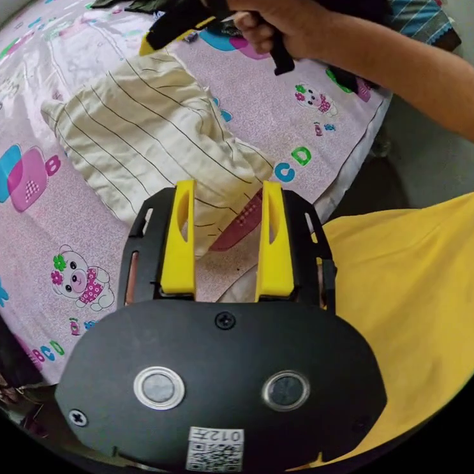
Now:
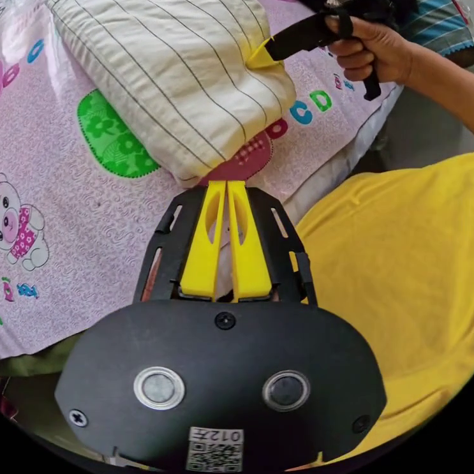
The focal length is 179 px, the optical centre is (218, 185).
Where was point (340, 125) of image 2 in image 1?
[320, 172]
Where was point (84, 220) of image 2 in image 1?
hidden
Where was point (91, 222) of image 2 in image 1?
hidden
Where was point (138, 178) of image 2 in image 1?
hidden
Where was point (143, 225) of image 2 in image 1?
hidden
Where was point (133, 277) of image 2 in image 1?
hidden
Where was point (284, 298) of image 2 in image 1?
on the gripper
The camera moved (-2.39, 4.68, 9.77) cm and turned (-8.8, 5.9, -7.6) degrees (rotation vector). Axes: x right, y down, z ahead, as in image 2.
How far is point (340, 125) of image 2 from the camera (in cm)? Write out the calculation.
In image 1: (320, 172)
Lens distortion: too large to triangulate
Depth by eye ≈ 24.9 cm
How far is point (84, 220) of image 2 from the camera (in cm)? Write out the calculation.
In image 1: hidden, so can't triangulate
Depth by eye ≈ 14.5 cm
